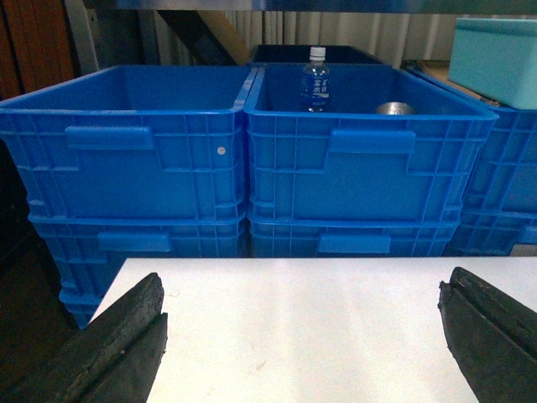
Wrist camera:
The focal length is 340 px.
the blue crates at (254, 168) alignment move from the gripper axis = Left 3 centimeters; down 11 centimeters
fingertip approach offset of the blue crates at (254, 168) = 34 centimeters
